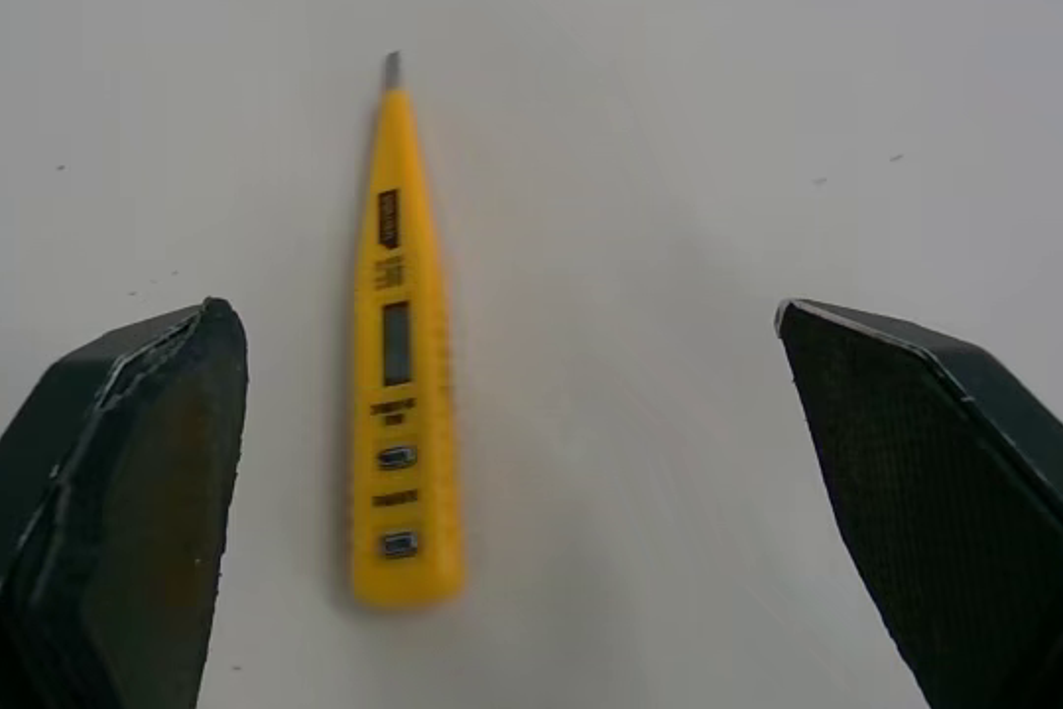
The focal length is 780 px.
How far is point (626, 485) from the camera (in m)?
0.134
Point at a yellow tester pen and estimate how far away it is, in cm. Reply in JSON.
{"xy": [408, 528], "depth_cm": 12.7}
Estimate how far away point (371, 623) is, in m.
0.124
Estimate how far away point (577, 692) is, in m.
0.115
